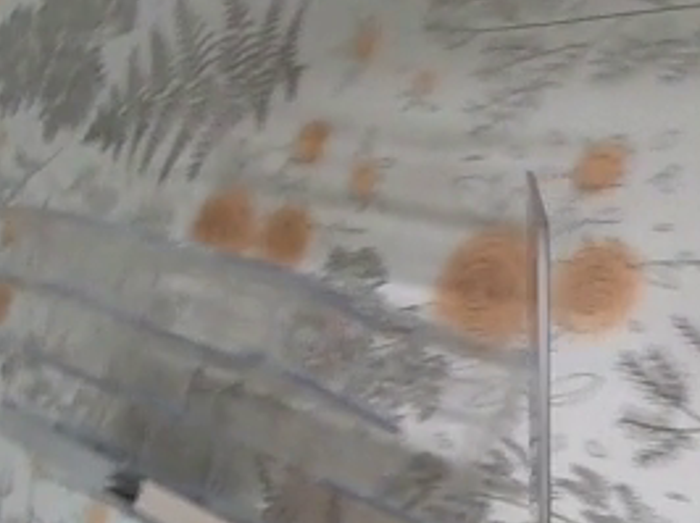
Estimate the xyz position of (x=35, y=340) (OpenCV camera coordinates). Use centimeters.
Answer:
(-14.8, 3.9, 52.2)

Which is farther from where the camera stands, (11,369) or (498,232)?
(11,369)

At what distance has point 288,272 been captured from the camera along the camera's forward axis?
40.3 cm

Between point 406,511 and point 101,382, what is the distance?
0.635 feet

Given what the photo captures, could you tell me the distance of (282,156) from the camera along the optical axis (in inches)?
16.74

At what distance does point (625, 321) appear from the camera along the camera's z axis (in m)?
0.289

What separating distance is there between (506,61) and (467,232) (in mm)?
61

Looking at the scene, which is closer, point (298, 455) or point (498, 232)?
point (498, 232)

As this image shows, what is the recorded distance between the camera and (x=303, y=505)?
36.0cm

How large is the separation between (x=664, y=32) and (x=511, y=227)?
77 mm

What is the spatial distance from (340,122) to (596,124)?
4.71 inches

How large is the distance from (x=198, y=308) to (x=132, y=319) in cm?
4.6

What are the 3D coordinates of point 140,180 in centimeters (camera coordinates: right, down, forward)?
(-9.3, -3.6, 49.6)

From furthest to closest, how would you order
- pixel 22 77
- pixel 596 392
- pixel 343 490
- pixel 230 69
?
pixel 22 77
pixel 230 69
pixel 343 490
pixel 596 392

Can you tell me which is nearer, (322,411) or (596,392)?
(596,392)

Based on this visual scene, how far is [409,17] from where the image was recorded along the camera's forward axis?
0.395 metres

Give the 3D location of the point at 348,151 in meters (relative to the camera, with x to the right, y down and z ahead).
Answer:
(0.001, -0.041, 0.398)

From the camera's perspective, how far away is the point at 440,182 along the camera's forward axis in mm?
359

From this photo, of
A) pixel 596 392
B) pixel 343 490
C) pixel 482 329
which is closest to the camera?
pixel 596 392

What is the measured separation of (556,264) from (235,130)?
0.188m

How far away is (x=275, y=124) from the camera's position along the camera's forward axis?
0.436 meters

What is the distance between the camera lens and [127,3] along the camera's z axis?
0.553 m

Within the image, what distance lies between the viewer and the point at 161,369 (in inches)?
17.42
